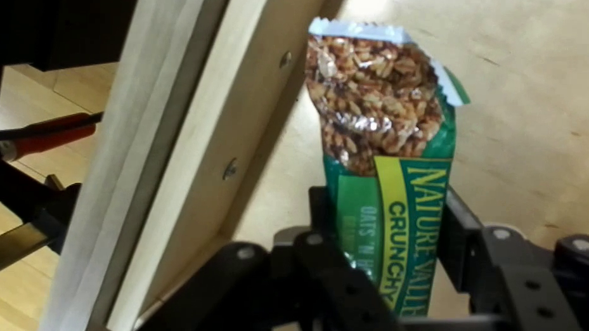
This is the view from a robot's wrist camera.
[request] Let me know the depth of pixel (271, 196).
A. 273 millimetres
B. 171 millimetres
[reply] A. 273 millimetres
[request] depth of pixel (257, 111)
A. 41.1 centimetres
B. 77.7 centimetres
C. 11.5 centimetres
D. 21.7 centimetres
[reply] D. 21.7 centimetres
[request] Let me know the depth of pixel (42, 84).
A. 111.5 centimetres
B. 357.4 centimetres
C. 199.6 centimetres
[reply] A. 111.5 centimetres
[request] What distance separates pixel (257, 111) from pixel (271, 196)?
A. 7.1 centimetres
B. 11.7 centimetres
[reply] A. 7.1 centimetres
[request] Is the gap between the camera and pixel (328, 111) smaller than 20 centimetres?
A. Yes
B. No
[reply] A. Yes
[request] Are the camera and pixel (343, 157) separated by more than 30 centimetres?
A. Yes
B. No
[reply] B. No
